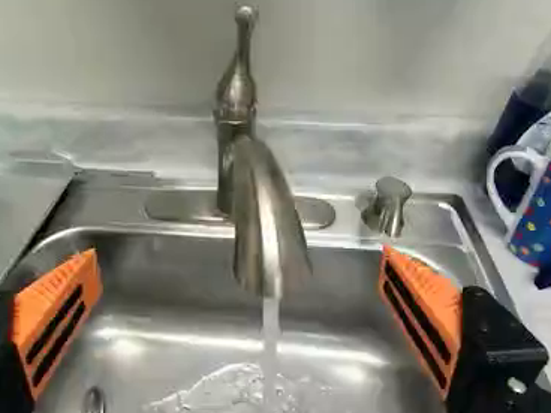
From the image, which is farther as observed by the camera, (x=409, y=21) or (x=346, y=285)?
(x=346, y=285)

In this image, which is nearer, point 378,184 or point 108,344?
point 378,184

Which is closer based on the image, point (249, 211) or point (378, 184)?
point (249, 211)

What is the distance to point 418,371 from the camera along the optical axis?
1.770ft

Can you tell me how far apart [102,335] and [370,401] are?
0.41m

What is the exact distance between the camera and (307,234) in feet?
1.59

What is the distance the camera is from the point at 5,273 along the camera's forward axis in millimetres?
388

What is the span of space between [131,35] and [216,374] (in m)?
0.50

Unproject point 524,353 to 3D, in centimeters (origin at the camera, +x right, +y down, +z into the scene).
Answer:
(7.4, 4.4, 11.9)

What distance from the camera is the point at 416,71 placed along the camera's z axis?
46.3 cm

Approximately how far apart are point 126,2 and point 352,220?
1.316 ft

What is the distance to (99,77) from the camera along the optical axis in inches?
18.25

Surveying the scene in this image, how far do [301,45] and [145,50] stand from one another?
201 millimetres

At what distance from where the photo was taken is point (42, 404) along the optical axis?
468 millimetres

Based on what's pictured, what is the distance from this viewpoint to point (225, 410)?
0.53 m

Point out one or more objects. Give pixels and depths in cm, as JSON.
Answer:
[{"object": "faucet", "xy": [267, 222], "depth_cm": 23.3}, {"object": "sink", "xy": [148, 401], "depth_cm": 52.6}]

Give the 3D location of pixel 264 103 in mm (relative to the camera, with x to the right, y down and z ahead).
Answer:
(-17, -145, 496)

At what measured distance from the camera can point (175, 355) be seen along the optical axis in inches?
22.24
